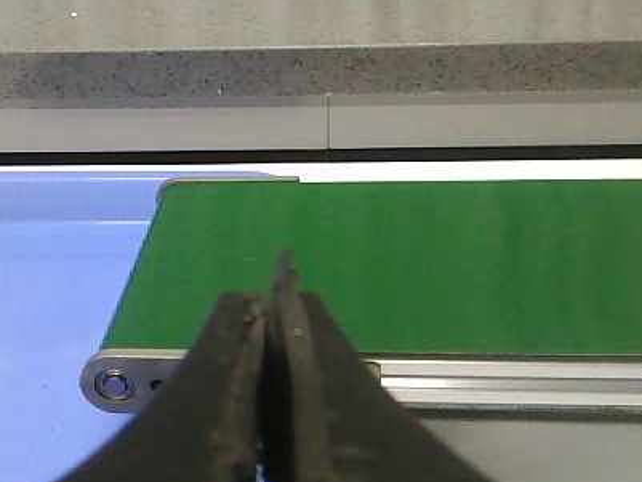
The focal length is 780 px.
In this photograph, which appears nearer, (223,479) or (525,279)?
(223,479)

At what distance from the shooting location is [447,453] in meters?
0.078

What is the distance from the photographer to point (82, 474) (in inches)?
2.84

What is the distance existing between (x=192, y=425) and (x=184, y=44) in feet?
1.767

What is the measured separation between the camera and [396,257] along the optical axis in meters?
0.370

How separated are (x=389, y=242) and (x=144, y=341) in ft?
0.425

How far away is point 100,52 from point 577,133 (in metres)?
0.369

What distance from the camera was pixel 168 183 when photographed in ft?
1.422

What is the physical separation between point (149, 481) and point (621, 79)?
58.4cm

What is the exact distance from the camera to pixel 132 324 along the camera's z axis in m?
0.324

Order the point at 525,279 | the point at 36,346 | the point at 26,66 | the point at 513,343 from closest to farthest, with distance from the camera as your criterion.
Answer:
the point at 513,343 → the point at 525,279 → the point at 36,346 → the point at 26,66

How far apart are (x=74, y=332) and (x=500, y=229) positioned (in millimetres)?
230

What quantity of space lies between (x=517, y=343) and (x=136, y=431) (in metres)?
0.252

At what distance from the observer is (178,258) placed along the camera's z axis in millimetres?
370

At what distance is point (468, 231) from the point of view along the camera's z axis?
39.0 cm

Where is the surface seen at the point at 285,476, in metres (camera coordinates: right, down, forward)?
(-0.004, 0.027, 0.093)

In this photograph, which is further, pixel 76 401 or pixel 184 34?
pixel 184 34

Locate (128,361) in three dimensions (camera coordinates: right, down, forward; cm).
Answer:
(-7.4, 4.6, 30.4)

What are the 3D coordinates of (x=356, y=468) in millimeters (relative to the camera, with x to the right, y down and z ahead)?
(3, 21, 75)

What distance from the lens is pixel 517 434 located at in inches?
14.47

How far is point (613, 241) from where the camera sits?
0.380 m

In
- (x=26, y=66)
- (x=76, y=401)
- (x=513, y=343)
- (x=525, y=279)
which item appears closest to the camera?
(x=513, y=343)

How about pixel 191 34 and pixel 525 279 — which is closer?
pixel 525 279
